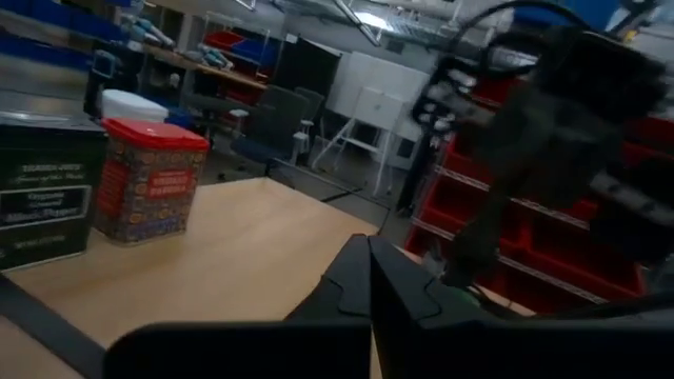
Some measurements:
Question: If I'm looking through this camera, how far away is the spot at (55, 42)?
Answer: ~4.27 m

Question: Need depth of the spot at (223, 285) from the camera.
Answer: ~0.24 m

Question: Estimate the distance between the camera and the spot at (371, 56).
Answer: ~4.94 m

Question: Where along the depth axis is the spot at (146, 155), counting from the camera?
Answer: ~0.23 m

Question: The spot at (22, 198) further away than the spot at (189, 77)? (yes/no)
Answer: no

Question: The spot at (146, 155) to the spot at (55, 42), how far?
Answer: ~5.65 m

